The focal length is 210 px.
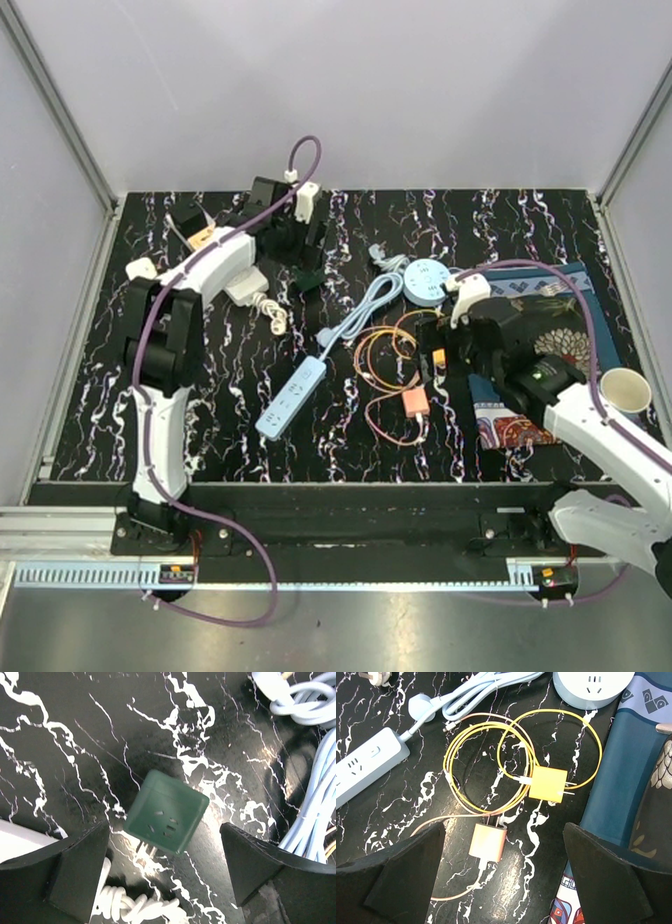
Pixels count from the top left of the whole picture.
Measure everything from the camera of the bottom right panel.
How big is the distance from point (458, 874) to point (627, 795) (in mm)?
255

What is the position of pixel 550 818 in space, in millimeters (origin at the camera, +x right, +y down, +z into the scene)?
(61, 25, 283)

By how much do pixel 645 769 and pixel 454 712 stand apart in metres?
0.278

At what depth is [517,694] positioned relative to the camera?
0.989ft

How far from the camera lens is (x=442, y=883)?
0.294 metres

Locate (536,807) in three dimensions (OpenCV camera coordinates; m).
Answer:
(0.043, 0.010, 0.286)

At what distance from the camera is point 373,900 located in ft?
0.229

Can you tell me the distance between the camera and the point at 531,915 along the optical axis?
277 mm

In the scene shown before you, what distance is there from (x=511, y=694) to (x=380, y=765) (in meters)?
0.215

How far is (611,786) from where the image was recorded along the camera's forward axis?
26.5cm

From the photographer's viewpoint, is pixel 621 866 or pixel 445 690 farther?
pixel 445 690

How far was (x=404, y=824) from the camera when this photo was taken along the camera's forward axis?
308mm

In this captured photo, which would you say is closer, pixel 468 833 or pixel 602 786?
pixel 602 786

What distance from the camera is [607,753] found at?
26.9 cm

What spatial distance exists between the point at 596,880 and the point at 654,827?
0.212 metres

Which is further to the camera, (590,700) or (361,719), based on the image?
(361,719)

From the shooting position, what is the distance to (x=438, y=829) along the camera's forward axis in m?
0.135
